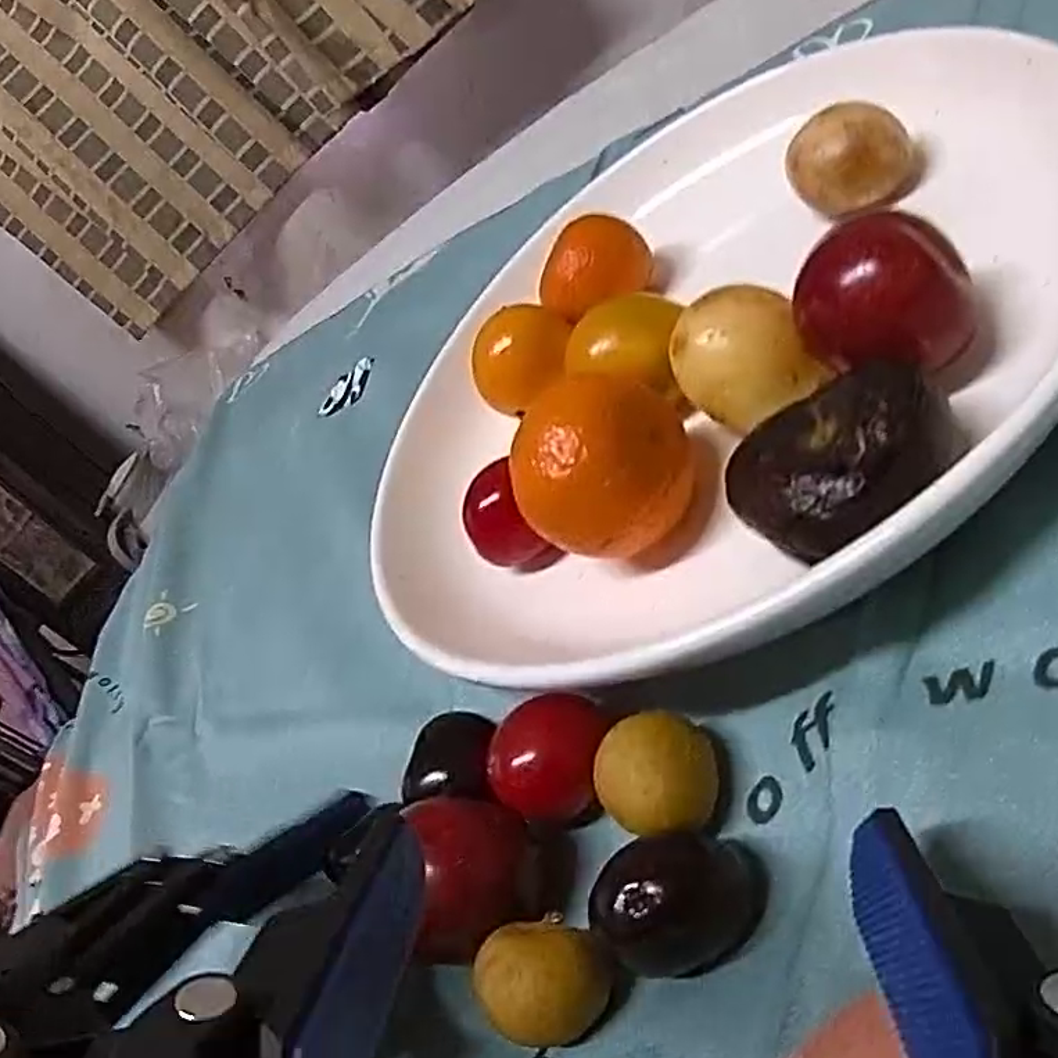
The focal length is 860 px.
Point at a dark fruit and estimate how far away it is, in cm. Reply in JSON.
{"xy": [673, 900], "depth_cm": 14.3}
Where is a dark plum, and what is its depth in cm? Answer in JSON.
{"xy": [843, 456], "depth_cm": 15.2}
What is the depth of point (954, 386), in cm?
18.0
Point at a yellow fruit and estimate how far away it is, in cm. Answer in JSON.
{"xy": [541, 981], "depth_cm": 15.1}
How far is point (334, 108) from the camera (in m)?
0.808
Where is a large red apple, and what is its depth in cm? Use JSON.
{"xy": [469, 863], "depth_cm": 17.1}
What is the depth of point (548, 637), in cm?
21.9
